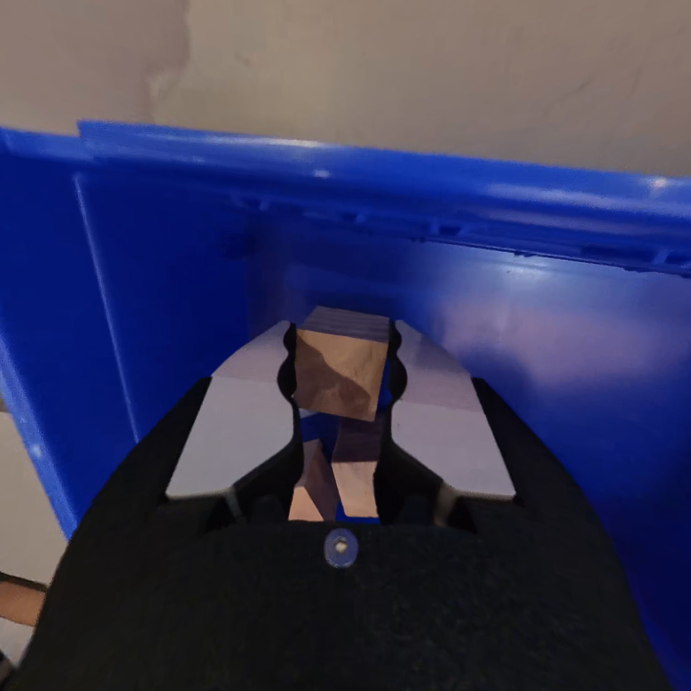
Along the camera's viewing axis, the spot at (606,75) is 0.105 meters out.
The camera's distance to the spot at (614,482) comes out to 0.170 meters.
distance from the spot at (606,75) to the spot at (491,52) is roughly 0.042 meters
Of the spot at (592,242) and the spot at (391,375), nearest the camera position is the spot at (592,242).
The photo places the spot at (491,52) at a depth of 0.108 meters.
